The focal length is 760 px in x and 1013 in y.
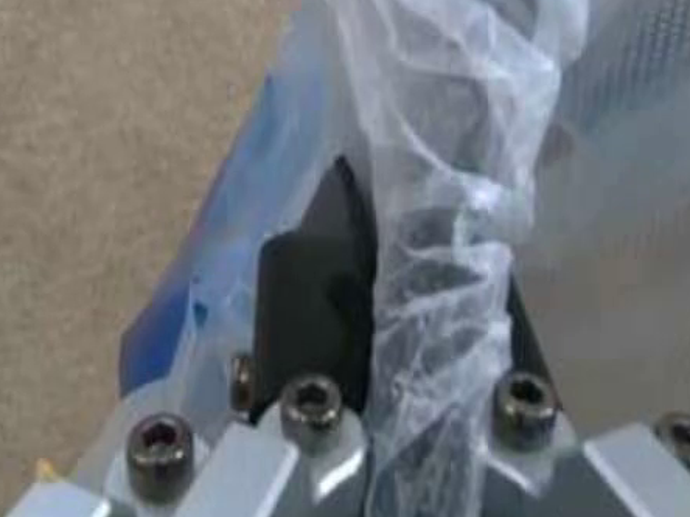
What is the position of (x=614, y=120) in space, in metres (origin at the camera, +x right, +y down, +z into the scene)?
(0.069, -0.027, 0.200)

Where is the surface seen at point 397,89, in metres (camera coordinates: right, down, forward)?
(0.008, -0.019, 0.116)

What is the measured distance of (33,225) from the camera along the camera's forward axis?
439 mm

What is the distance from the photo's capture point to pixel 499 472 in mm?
98

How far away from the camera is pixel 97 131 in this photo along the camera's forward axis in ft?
1.524

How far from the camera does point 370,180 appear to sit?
0.119 meters

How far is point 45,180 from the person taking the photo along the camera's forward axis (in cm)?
44.9

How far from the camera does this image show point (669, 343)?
0.229 meters

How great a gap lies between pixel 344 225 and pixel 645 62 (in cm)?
10.3

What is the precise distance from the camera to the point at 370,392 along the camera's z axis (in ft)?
0.354

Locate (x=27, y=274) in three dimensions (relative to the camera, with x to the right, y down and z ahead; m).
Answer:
(-0.182, 0.007, 0.432)

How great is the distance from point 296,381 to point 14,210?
38.7cm

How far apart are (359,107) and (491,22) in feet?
0.072

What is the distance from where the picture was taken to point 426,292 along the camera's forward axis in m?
0.107

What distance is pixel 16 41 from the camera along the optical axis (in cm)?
46.6

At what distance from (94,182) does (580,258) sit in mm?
318

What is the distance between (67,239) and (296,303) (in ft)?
1.192

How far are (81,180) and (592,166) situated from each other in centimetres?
33.3
